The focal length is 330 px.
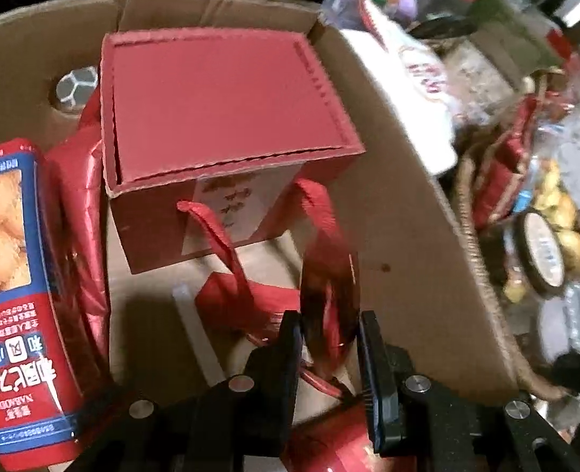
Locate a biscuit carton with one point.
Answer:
(5, 298)

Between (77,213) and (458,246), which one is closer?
(458,246)

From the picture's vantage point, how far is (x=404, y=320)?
176 millimetres

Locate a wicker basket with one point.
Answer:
(470, 236)

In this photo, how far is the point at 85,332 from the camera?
16.2cm

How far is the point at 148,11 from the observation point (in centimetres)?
13.3

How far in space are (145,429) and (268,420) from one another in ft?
0.099

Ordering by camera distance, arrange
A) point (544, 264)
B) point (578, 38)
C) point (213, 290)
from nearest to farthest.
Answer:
point (213, 290) < point (544, 264) < point (578, 38)

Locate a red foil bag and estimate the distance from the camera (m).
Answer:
(80, 224), 0.179 m

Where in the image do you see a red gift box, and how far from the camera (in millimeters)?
[223,105], 140 millimeters

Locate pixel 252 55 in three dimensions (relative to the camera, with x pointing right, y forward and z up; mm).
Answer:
(-23, 158, 97)

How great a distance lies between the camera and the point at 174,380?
7.57 inches

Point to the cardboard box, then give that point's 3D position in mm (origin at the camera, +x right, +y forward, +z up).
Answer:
[416, 224], at (63, 156, 6)

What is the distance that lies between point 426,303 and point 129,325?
0.183m

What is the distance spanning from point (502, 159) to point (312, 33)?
0.233 m

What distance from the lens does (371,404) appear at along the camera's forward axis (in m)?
0.075

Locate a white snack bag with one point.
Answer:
[416, 73]

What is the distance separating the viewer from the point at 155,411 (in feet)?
0.225

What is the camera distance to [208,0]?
0.467ft

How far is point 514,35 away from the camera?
304 millimetres

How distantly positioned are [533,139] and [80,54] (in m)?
0.436

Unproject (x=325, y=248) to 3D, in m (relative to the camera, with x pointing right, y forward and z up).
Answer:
(0.013, 0.119, -0.005)

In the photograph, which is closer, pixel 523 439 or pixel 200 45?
pixel 523 439
